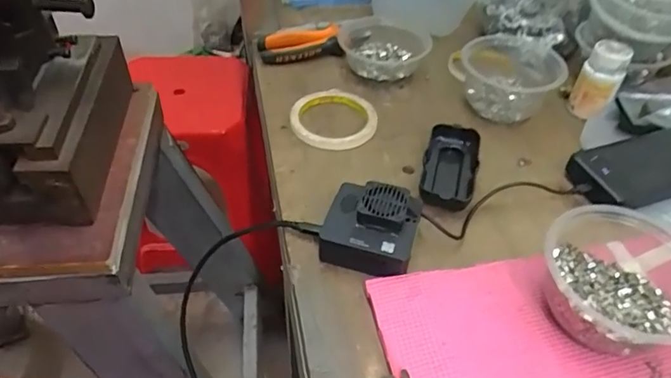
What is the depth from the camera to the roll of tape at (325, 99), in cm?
57.2
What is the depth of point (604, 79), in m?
0.555
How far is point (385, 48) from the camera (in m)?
0.638
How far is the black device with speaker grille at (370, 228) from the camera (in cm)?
43.9
